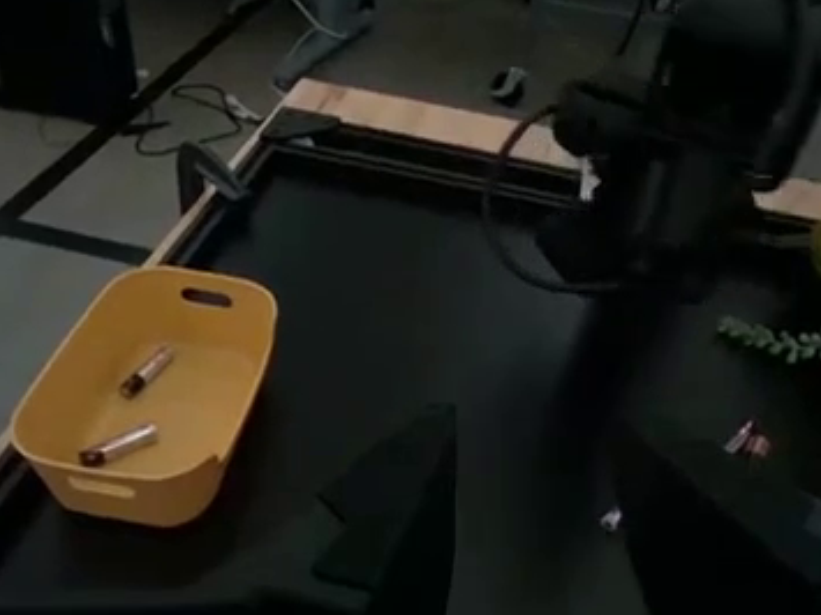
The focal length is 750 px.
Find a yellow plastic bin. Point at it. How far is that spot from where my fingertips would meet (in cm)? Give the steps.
Where the fingertips would meet: pixel (532, 436), depth ≈ 11.0 cm
Yellow plastic bin: pixel (204, 313), depth ≈ 48.7 cm
Forward = object depth − fingertip depth = 48.7 − 11.0 = 37.7 cm
Right of the fingertips ≈ -17.8 cm
Down from the fingertips ≈ -1.4 cm
Straight-line distance = √(forward² + right² + down²) = √(37.7² + (-17.8)² + (-1.4)²) = 41.7 cm
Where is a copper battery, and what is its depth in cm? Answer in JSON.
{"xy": [142, 438], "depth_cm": 43.5}
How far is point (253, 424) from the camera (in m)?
0.467
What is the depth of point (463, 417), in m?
0.493
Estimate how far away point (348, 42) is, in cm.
293.8
